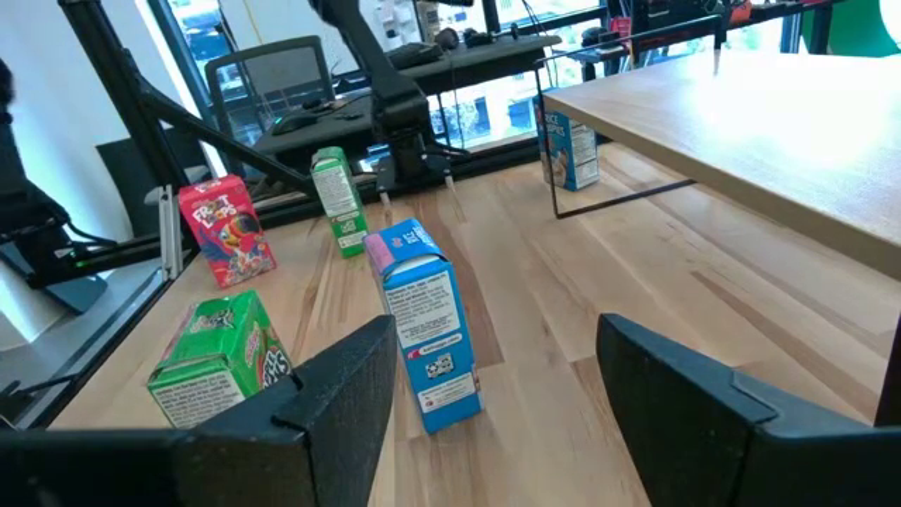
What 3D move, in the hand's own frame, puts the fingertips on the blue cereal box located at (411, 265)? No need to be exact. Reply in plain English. The gripper should go 0.04m left, 0.04m down and 0.14m forward.
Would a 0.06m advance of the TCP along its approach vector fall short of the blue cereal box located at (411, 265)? yes
